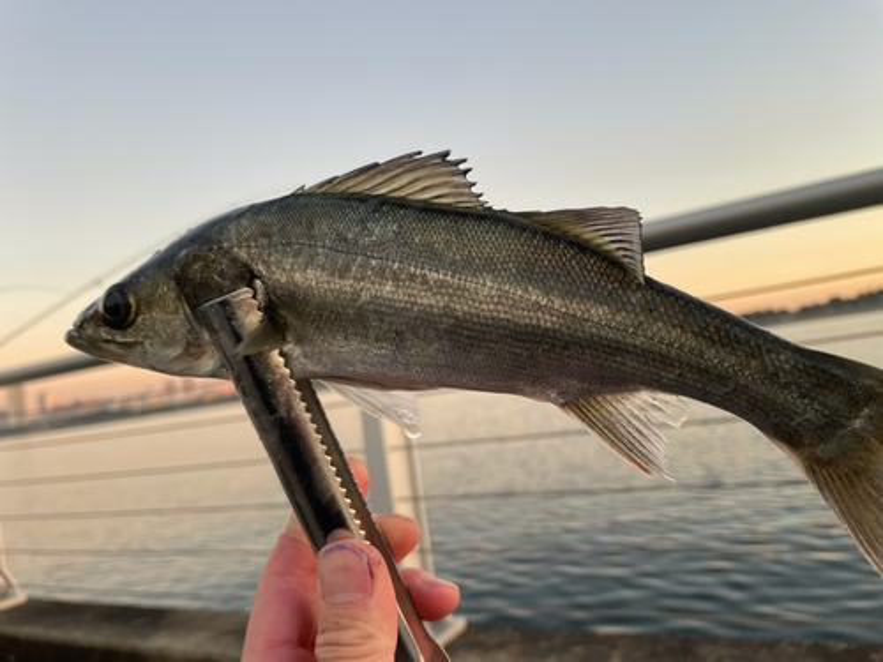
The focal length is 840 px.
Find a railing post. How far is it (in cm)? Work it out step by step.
Location: (403, 498)
Edge pixels: (364, 412), (451, 639)
Size in pixels = sqrt((451 - 364)^2 + (639 - 412)^2) = 243 px
True size ≈ 65.0 cm
Depth = focal length * true size / size in pixels = 840 * 65.0 / 243 = 224.7 cm
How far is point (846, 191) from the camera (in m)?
1.38
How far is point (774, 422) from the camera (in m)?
0.72
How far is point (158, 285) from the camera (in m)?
0.80
